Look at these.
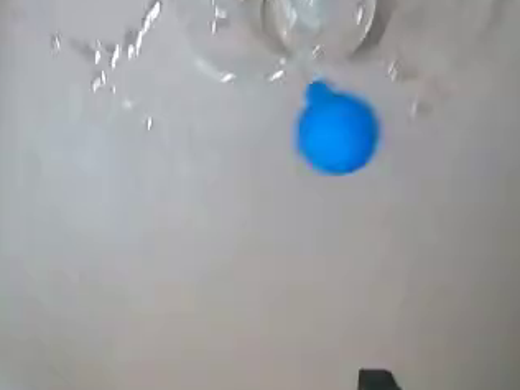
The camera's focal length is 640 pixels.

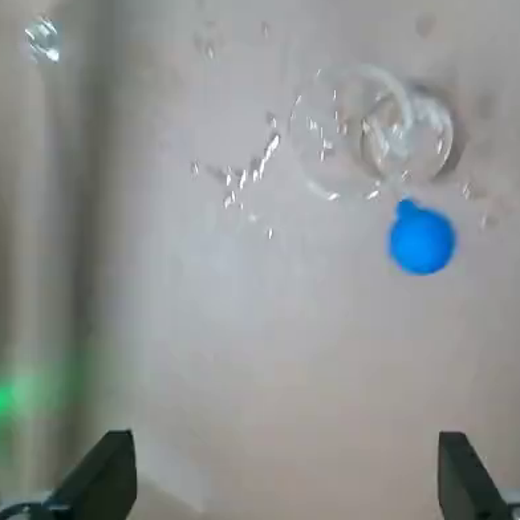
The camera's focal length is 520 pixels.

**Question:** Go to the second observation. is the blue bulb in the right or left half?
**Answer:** Right.

